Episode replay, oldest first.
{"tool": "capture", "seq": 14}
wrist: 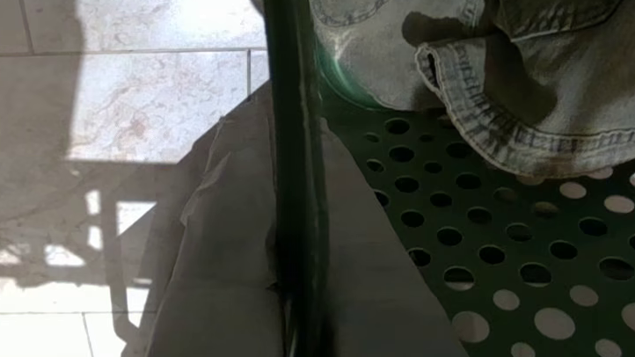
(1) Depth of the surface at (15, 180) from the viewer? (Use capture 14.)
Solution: 58.8 centimeters
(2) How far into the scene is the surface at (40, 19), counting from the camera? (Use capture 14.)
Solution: 50.1 centimeters
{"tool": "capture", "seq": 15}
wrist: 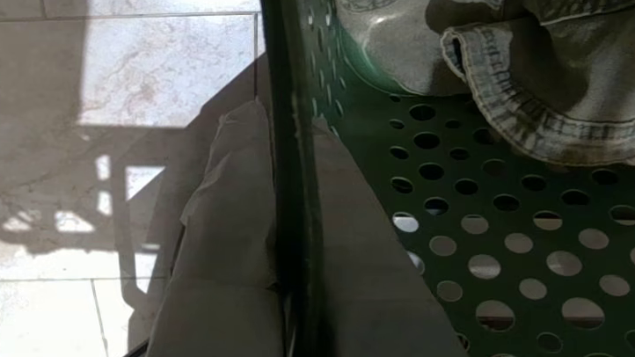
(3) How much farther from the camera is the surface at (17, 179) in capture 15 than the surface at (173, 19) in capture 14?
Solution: 9.7 centimeters
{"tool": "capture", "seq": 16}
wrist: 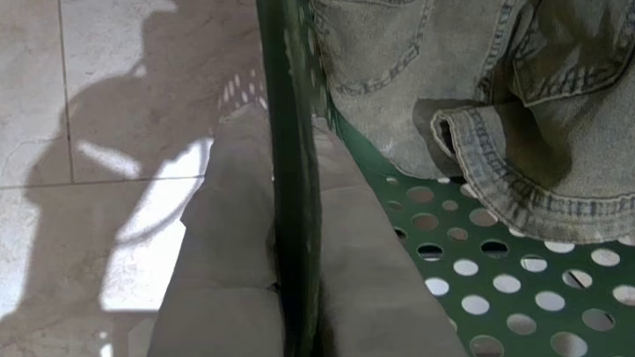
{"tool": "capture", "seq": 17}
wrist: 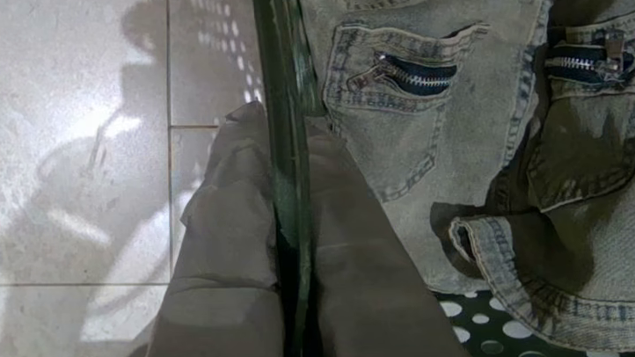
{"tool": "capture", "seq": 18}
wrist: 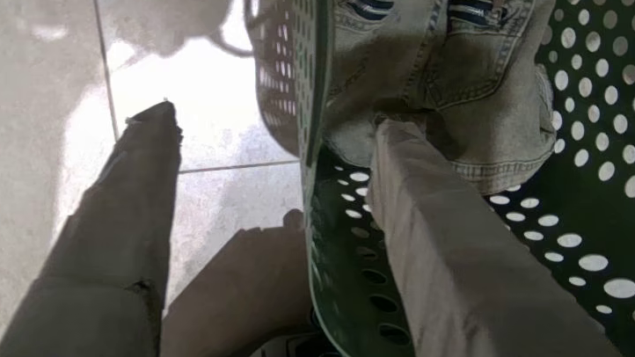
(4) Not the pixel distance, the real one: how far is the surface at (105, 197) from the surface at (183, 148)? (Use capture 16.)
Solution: 12.6 centimeters
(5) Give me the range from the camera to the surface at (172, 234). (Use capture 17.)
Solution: 72.7 centimeters
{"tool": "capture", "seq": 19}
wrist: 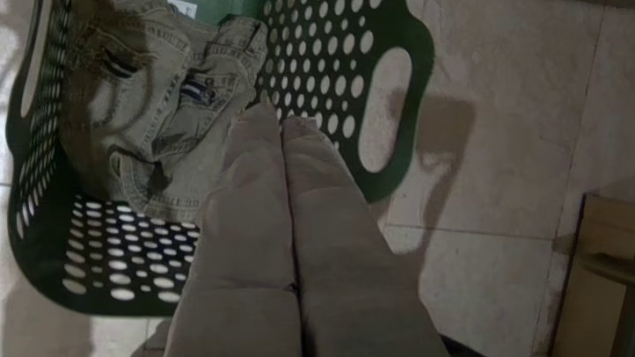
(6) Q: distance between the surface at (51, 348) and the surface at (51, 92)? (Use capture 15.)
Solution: 40.8 centimeters
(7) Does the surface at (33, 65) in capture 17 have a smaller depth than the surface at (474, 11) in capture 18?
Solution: no
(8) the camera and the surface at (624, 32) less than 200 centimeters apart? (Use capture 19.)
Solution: yes
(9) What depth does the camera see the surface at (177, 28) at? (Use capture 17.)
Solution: 71.6 centimeters
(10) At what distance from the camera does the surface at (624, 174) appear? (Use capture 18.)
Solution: 46.0 centimeters
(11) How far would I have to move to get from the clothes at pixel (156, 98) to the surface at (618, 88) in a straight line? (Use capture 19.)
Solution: 87.6 centimeters
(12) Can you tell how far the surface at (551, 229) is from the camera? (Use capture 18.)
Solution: 46.3 centimeters
